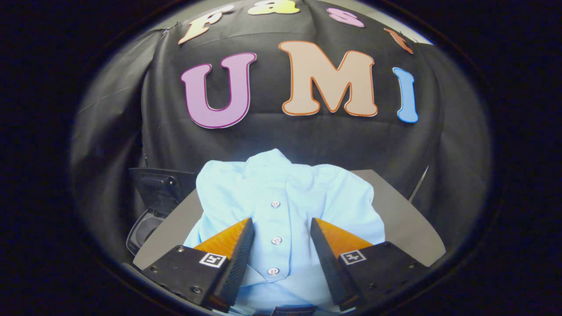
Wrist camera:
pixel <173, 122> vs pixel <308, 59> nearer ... pixel <308, 59>
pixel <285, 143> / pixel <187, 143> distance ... 40.1 centimetres
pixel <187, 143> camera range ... 48.7 centimetres
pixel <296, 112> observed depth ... 43.2 centimetres
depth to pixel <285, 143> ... 48.6 centimetres
